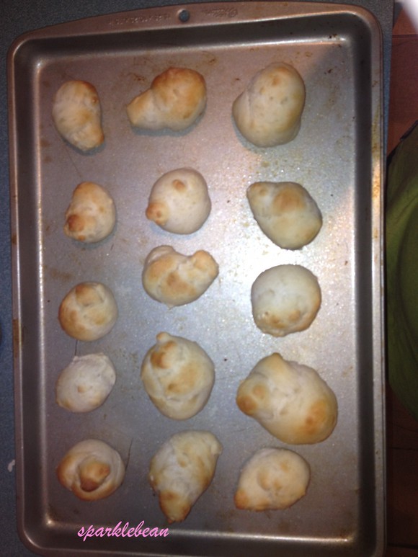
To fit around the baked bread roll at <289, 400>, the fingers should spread 0.063 m.
